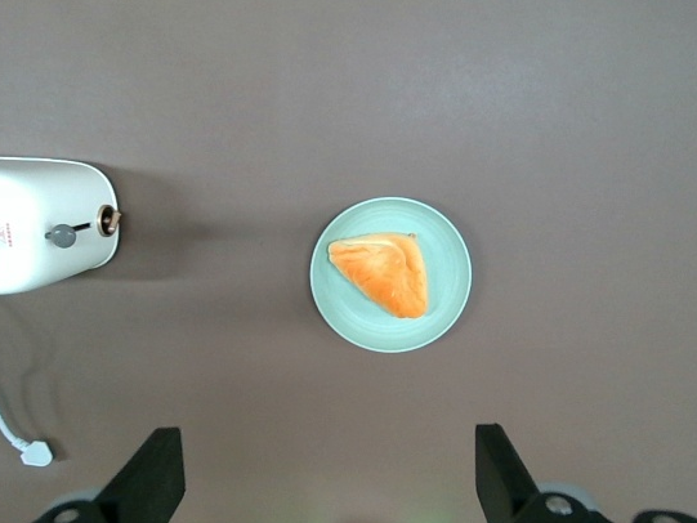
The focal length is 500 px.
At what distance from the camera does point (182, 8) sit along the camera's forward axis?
583 millimetres

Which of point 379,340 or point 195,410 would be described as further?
point 195,410

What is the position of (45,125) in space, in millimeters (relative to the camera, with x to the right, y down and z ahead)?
(-379, -171, 625)

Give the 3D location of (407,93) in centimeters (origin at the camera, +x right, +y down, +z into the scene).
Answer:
(7.1, -20.1, 58.5)

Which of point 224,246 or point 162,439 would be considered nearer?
point 162,439

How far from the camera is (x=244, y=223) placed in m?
0.635

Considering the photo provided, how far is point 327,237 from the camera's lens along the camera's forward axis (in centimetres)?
61.7

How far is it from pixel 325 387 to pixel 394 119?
0.362m

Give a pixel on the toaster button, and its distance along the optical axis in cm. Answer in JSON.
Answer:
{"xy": [65, 236], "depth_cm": 50.5}

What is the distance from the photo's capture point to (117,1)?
0.586 m

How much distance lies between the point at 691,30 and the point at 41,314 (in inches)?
34.99

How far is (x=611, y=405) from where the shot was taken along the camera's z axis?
25.75 inches

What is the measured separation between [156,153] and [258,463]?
0.443 metres

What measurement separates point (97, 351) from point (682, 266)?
2.550ft

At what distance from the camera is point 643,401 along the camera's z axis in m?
0.650

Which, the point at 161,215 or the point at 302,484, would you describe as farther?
the point at 302,484

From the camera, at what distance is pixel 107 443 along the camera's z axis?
721 mm

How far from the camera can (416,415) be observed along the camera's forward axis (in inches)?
26.62
